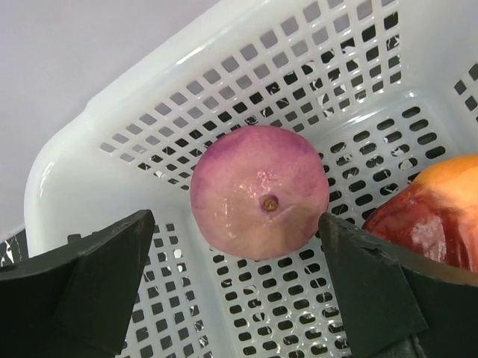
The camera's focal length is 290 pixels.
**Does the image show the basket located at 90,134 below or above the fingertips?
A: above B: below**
A: above

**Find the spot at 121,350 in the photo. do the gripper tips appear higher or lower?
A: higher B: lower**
A: higher

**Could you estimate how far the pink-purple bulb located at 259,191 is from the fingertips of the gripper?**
0.7 inches

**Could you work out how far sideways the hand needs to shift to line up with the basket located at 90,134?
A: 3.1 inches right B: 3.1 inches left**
B: 3.1 inches left

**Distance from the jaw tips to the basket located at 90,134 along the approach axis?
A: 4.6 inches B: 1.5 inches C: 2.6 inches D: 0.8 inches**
B: 1.5 inches

